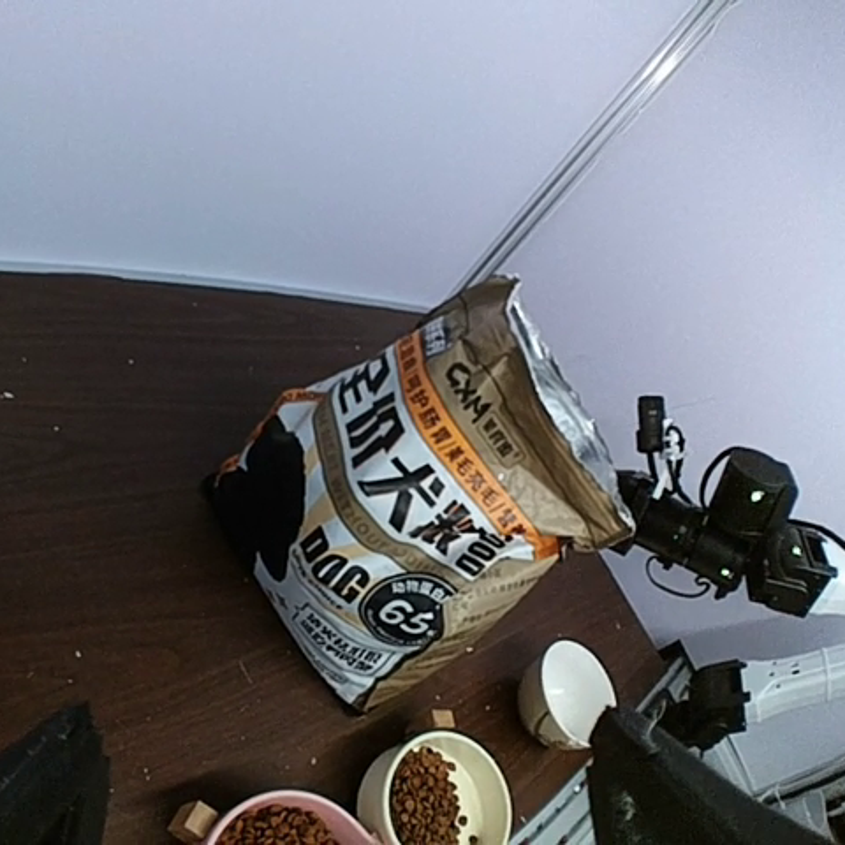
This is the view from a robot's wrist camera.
Calculate the end-effector-frame translation, excluding approach, that aligns the gripper with the pink bowl at column 340, row 822. Use millimeters. Digits only. Use signs: + is right and down.

[-3, 288]

Give the depth of the pink bowl at column 340, row 822 relative to the camera. Use millimeters. Digits only.

343

